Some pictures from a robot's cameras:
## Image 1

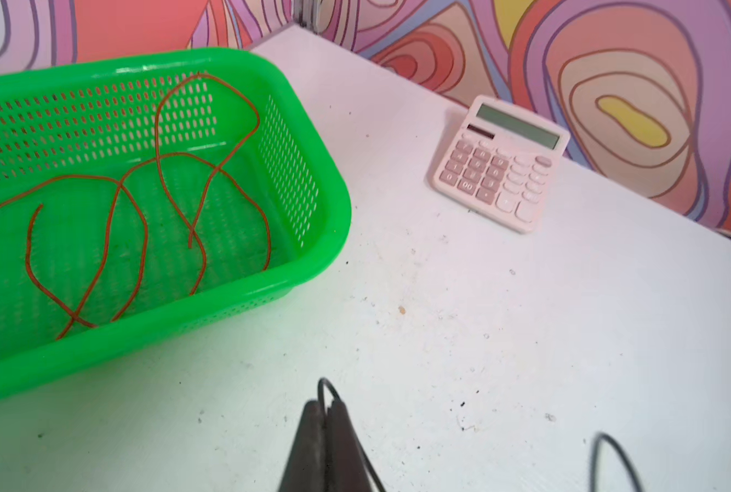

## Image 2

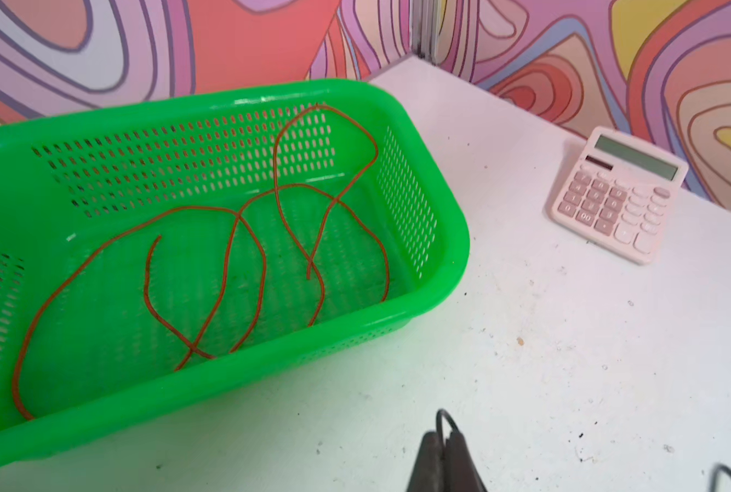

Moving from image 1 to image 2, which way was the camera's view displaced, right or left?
Left
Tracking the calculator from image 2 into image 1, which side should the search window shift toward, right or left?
Left
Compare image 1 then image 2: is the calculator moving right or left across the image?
Right
